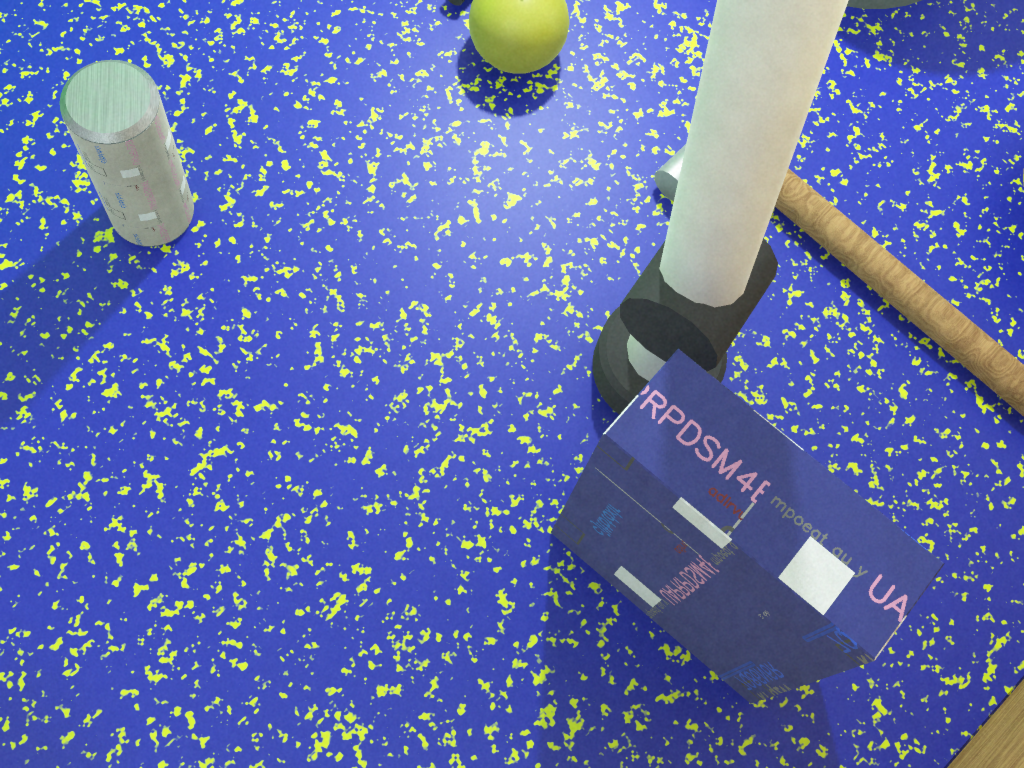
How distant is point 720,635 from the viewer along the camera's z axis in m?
0.665

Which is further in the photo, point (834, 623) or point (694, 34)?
point (694, 34)

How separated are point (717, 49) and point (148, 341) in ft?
1.427

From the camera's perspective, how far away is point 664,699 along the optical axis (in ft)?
2.364

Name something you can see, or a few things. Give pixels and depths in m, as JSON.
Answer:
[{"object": "box", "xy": [740, 538], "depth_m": 0.549}]

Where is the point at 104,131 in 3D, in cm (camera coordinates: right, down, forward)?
(-21.9, -13.6, 66.3)

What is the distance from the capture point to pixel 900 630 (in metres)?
0.747

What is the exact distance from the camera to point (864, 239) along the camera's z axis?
80.7 centimetres

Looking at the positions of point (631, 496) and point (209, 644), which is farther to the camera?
point (209, 644)

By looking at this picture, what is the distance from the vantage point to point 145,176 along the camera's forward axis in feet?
2.317

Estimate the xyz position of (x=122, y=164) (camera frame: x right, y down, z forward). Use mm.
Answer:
(-217, -122, 687)

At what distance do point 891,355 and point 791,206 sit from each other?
0.387 feet

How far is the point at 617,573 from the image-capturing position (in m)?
0.713

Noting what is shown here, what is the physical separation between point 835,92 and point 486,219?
0.272 m

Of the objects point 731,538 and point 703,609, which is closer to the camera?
point 731,538

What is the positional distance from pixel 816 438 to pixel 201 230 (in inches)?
16.38

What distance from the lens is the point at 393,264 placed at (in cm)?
79.9

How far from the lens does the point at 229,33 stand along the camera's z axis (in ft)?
2.776
